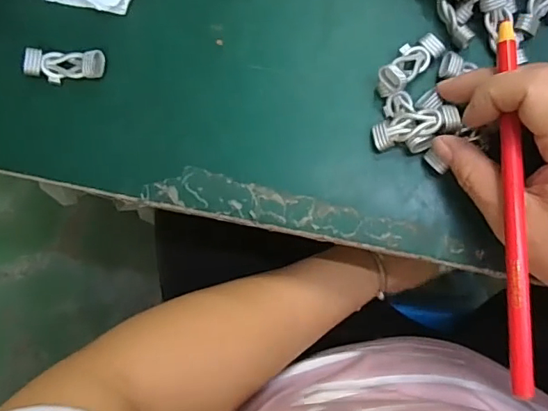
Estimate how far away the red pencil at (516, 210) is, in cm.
22.6
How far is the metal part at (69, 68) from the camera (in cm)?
29.0
